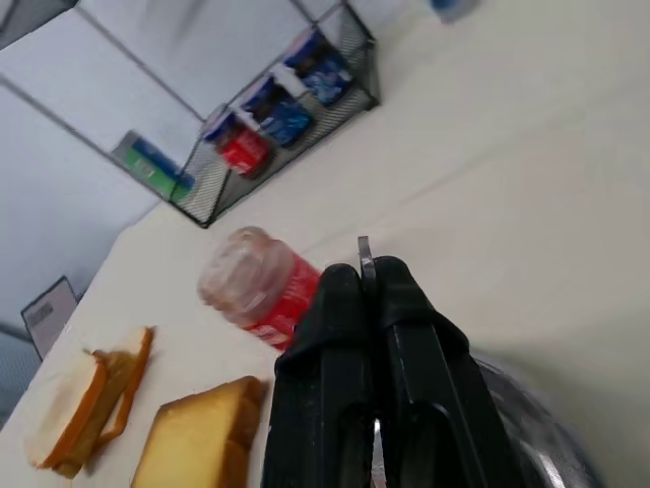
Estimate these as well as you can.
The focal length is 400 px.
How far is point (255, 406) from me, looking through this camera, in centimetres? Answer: Around 25.8 cm.
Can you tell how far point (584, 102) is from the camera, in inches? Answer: That's 9.3 in.
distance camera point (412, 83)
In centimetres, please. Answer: I'd estimate 39.6 cm.
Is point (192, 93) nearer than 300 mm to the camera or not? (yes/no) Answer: No
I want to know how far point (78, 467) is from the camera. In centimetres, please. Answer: I'd say 37.0 cm.
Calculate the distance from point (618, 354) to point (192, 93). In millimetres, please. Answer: That's roughly 704 mm.
